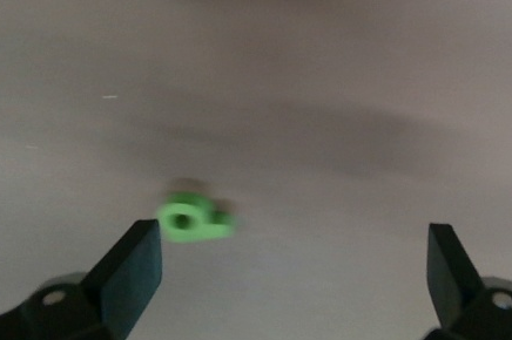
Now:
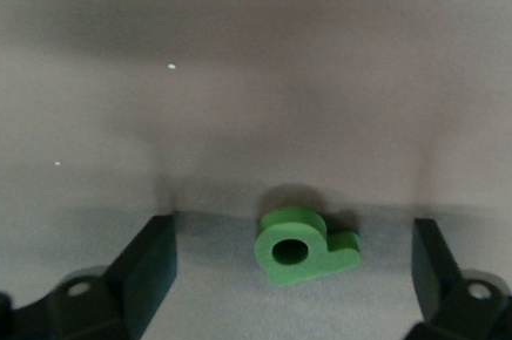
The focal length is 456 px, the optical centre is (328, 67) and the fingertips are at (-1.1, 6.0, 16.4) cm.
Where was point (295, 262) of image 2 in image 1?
[186, 228]
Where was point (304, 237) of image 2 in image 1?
[191, 213]
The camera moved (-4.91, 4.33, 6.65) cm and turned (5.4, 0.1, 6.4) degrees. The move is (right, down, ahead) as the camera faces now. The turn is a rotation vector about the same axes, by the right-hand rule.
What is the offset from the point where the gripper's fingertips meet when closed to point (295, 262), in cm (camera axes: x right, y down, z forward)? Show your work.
Same point in image 1: (186, 228)
Lens distortion: small
Corrected for the turn = (186, 228) rotated by (-5.4, -0.1, -6.4) degrees = (201, 294)
Disparity in x = 201 - 295 = -94 px
Pixels from centre = 201 - 328 = -127 px
Depth = (focal length * move right - pixels from centre * move ahead) / disparity = (456 * (-4.91) - (-127) * 6.65) / (-94) = (-2238.96 - (-844.55)) / (-94) = -1394.41 / (-94) = 14.8 cm
Right of the camera = (x - centre x) * depth / focal length = (295 - 328) * 14.8 / 456 = -1.1 cm
Down from the camera = (y - centre y) * depth / focal length = (262 - 67) * 14.8 / 456 = 6.3 cm
From the fingertips = (right, down, depth) - fingertips = (-1.1, 6.3, 14.8) - (-1.1, 6.0, 16.4) = (0.0, 0.3, -1.6) cm
Between the fingers? yes
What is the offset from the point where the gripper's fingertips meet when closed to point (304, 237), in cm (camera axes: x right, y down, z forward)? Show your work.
Same point in image 1: (191, 213)
Lens distortion: small
Corrected for the turn = (191, 213) rotated by (-5.4, -0.1, -6.4) degrees = (205, 277)
Disparity in x = 205 - 304 = -99 px
Pixels from centre = 205 - 328 = -123 px
Depth = (focal length * move right - pixels from centre * move ahead) / disparity = (456 * (-4.91) - (-123) * 6.65) / (-99) = (-2238.96 - (-817.95)) / (-99) = -1421.01 / (-99) = 14.4 cm
Right of the camera = (x - centre x) * depth / focal length = (304 - 328) * 14.4 / 456 = -0.8 cm
Down from the camera = (y - centre y) * depth / focal length = (237 - 67) * 14.4 / 456 = 5.4 cm
From the fingertips = (right, down, depth) - fingertips = (-0.8, 5.4, 14.4) - (-1.1, 6.0, 16.4) = (0.3, -0.6, -2.0) cm
Between the fingers? yes
